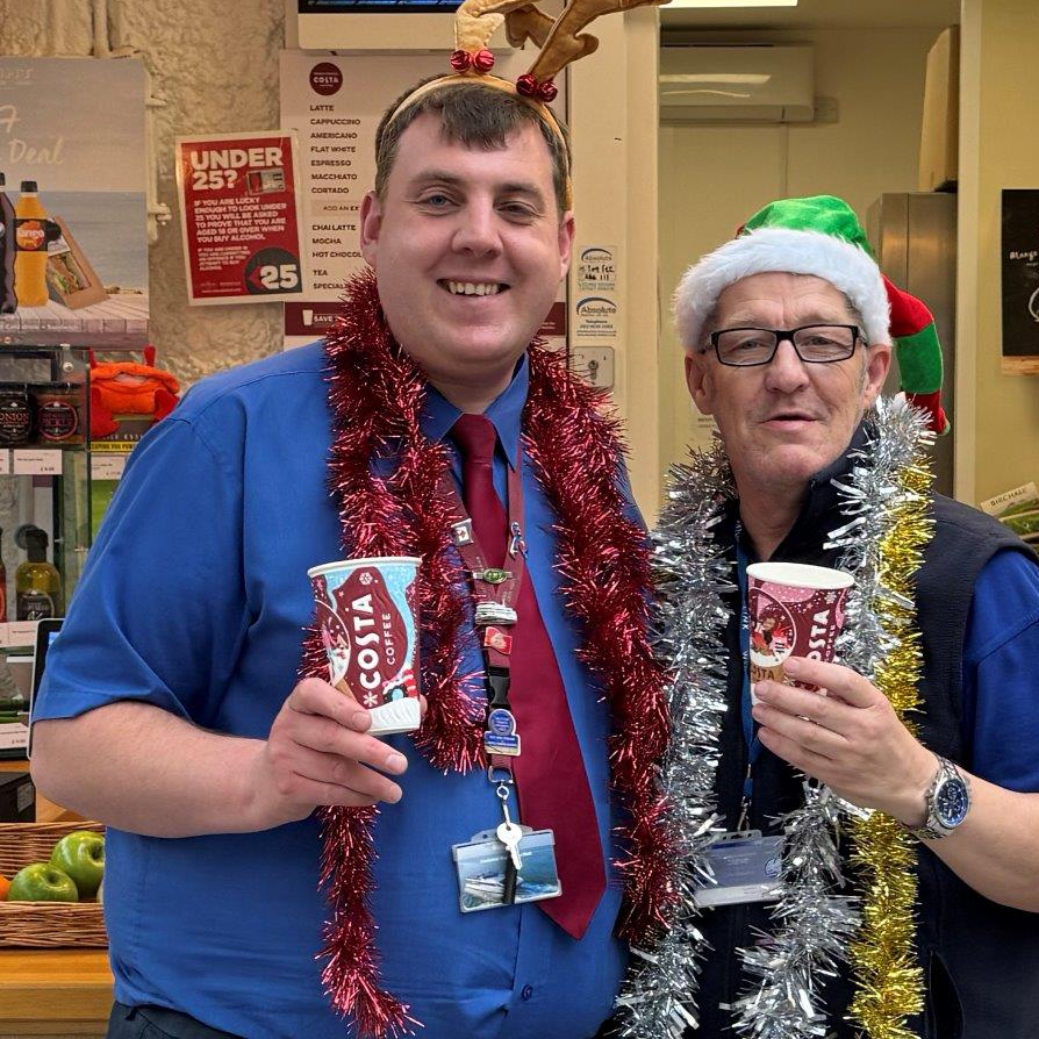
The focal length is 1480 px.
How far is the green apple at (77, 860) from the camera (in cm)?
236.3
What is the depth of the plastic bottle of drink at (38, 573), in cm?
319.3
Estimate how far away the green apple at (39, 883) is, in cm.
230.5
